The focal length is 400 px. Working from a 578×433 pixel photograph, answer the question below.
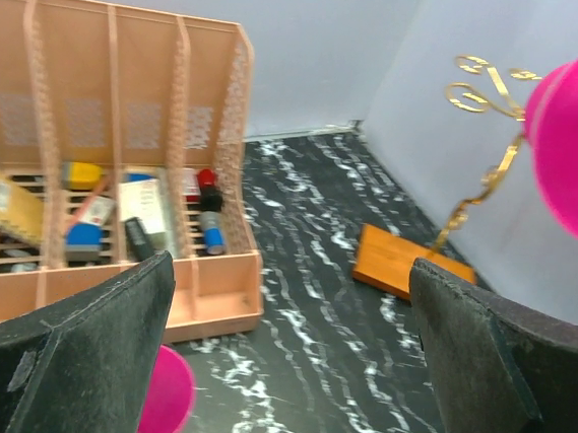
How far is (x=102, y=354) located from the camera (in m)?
0.10

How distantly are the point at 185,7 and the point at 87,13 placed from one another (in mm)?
176

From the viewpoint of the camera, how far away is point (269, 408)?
18.69 inches

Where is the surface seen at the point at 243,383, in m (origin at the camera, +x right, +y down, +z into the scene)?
(-0.056, 0.205, 0.486)

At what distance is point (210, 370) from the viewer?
19.16 inches

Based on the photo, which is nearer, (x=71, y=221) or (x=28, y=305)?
(x=28, y=305)

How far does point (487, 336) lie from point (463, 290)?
0.063ft

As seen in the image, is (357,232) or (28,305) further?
(357,232)

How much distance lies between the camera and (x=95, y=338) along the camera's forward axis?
0.09 meters

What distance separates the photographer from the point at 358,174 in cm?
85.1

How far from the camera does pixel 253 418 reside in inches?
18.17

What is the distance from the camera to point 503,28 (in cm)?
67.2

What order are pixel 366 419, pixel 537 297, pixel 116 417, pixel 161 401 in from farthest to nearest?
pixel 537 297, pixel 366 419, pixel 161 401, pixel 116 417

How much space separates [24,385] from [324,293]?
0.56m

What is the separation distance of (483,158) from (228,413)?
0.62 m

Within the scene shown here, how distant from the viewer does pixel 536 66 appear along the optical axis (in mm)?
629

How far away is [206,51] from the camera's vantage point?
0.55 metres

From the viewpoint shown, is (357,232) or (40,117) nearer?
(40,117)

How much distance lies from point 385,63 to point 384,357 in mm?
650

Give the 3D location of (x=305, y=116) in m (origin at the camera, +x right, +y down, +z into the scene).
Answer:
(0.037, -0.230, 0.910)

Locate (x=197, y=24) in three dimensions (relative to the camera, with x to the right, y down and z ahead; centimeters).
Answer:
(-12.0, -25.3, 52.4)

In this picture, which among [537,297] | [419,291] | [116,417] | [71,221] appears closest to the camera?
[116,417]

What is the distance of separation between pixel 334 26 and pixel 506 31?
30.4 cm
